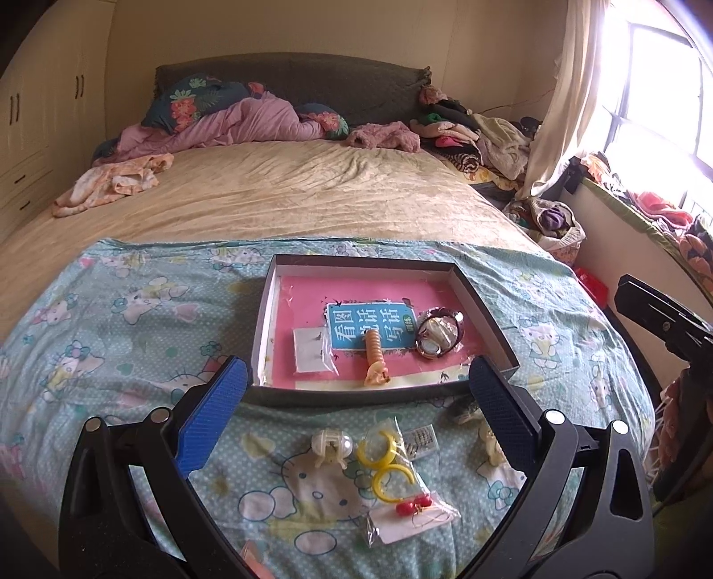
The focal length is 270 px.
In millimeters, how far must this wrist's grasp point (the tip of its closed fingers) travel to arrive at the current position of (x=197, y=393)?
77

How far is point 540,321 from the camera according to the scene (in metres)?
0.401

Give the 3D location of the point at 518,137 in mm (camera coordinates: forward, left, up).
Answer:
(1479, -1144, 1032)

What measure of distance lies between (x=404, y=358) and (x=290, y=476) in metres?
0.188

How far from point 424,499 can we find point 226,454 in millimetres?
183

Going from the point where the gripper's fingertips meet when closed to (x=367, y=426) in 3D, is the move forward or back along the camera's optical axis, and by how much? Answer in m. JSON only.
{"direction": "forward", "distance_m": 0.114}

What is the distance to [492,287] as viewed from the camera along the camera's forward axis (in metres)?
0.468

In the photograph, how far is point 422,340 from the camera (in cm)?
33.7

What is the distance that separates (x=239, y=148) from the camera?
1107 mm

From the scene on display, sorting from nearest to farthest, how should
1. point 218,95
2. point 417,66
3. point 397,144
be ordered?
point 218,95
point 397,144
point 417,66

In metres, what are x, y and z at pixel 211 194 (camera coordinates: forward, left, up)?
(0.643, 0.392, 0.242)

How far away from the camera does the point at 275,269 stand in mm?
397

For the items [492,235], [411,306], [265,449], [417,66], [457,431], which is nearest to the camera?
[265,449]

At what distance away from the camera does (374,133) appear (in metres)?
1.362

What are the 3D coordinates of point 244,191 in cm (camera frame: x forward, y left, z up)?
(67.7, 30.3, 25.3)

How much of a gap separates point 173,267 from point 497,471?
547 mm

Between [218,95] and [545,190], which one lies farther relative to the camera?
[545,190]

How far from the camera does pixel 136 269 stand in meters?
0.369

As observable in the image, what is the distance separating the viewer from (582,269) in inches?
52.22

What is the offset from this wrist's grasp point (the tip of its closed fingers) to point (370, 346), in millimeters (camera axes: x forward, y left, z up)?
(180, -17, -37)

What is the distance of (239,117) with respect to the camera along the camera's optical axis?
1.142 metres

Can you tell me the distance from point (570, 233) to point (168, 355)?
1814 millimetres

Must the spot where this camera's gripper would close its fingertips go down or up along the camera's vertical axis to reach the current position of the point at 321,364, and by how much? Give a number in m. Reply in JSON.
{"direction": "down", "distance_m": 0.052}

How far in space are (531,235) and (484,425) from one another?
145.7 cm

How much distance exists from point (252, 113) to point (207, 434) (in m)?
1.500

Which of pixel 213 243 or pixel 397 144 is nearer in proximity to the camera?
pixel 213 243
